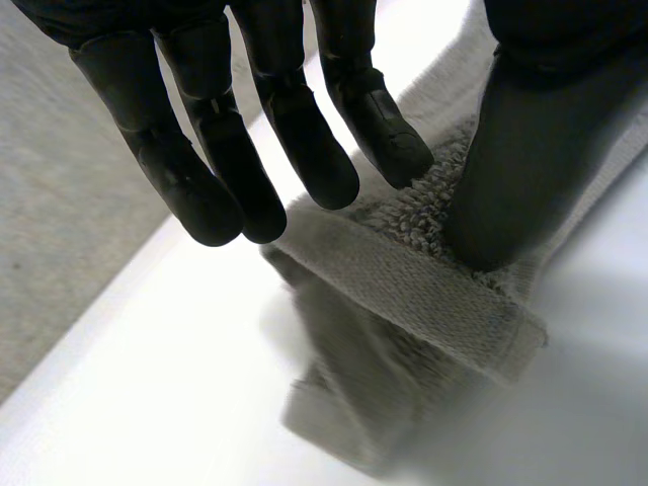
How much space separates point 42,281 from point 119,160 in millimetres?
191

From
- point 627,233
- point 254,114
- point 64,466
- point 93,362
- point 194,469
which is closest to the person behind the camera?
point 627,233

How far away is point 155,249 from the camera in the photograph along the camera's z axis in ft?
1.689

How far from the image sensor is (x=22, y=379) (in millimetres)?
513

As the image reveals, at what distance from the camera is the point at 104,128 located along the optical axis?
21.26 inches

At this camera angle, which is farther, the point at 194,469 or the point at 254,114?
the point at 254,114

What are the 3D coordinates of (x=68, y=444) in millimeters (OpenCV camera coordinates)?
(-192, 148, 294)

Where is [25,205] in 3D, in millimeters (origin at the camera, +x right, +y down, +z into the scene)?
(-380, -53, 500)

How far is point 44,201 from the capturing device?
20.08 inches

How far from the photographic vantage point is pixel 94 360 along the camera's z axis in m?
0.378

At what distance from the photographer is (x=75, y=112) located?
0.519 meters

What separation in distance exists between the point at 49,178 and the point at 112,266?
5.48 inches

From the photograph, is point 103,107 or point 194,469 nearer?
point 194,469

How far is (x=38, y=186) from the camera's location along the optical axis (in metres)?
0.506

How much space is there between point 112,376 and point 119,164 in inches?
13.31

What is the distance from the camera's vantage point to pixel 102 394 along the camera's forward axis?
1.032 feet

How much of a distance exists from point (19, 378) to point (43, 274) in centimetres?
13.7
